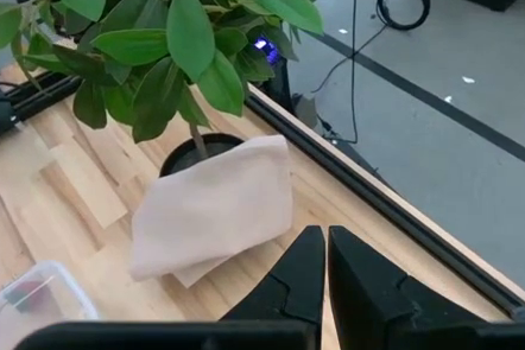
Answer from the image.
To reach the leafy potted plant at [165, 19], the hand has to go left.
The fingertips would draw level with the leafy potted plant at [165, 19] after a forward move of 12.5 cm.
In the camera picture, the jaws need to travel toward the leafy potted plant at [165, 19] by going up.
